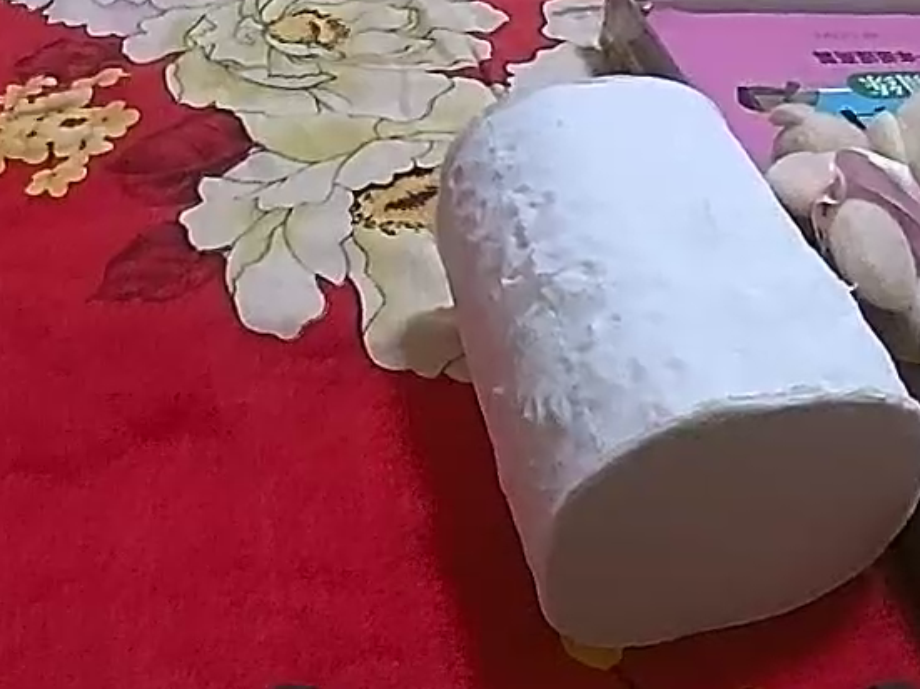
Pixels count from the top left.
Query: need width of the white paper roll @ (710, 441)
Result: about 85 millimeters
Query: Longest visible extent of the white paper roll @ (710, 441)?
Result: about 145 millimeters
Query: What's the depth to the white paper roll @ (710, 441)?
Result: about 196 millimeters
